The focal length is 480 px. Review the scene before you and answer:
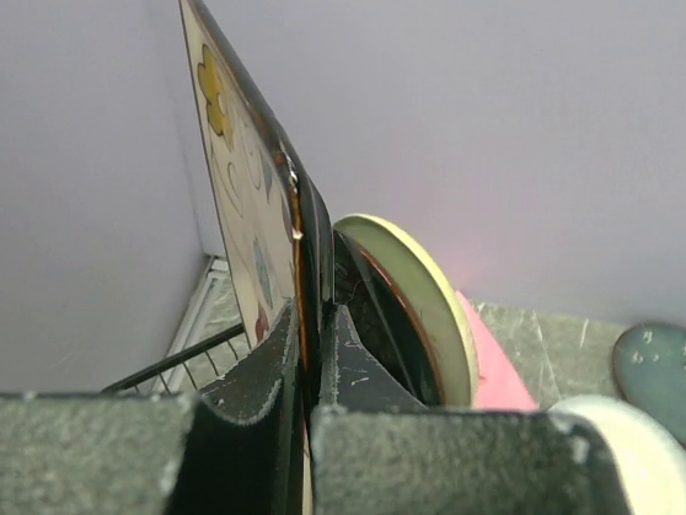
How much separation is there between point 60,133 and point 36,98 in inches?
1.66

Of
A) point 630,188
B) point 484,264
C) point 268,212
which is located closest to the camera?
point 268,212

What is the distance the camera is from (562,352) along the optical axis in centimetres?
77.7

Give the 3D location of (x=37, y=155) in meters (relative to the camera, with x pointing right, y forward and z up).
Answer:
(-0.265, 0.412, 0.088)

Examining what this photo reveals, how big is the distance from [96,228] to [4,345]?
15.8 cm

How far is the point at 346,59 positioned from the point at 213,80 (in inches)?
17.38

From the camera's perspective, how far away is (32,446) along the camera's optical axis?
32mm

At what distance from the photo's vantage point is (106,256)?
0.547 m

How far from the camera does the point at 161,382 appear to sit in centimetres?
70.4

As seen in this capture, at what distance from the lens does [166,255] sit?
712 mm

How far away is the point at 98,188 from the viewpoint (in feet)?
1.674

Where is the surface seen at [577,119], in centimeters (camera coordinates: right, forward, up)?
(28.0, 57.2, 16.5)

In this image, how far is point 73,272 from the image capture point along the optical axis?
0.488 m

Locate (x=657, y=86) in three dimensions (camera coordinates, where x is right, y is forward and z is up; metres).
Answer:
(0.348, 0.528, 0.189)

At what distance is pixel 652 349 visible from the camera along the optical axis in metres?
0.777

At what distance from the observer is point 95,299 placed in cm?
53.6

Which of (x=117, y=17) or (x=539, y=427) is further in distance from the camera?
(x=117, y=17)

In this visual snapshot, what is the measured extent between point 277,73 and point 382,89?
0.436ft

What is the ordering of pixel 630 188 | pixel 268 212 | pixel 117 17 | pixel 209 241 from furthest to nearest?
pixel 209 241 → pixel 630 188 → pixel 117 17 → pixel 268 212

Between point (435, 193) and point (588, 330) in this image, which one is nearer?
point (435, 193)

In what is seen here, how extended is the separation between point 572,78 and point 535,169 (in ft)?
0.420

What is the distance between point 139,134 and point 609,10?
1.751ft
